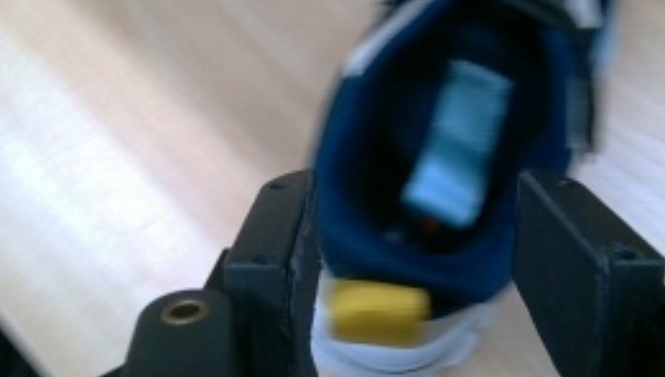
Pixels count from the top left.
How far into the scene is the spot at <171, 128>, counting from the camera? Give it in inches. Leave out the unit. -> 9.9
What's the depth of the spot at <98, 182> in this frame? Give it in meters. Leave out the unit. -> 0.248
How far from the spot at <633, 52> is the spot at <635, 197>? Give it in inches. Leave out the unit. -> 2.6
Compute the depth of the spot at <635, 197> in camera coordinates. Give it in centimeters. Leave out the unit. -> 22.5
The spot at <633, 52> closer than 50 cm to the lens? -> Yes.
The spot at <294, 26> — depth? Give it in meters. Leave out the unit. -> 0.256
